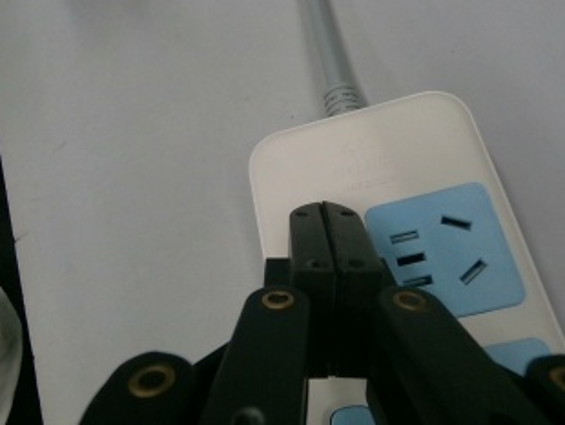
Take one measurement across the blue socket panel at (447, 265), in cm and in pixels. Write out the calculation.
Actual size ≈ 3.3 cm
Endpoints: (429, 194), (460, 316)
Size in pixels = √((460 − 429)² + (316 − 194)²) = 126 px
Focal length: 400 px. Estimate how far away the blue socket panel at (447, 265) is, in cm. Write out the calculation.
Depth = focal length × actual size ÷ size in pixels = 400 × 3.3 ÷ 126 = 10.5 cm
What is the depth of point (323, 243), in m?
0.081
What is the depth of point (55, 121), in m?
0.190
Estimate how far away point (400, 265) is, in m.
0.107
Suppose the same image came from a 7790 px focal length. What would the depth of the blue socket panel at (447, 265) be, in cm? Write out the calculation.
Depth = focal length × actual size ÷ size in pixels = 7790 × 3.3 ÷ 126 = 204.0 cm
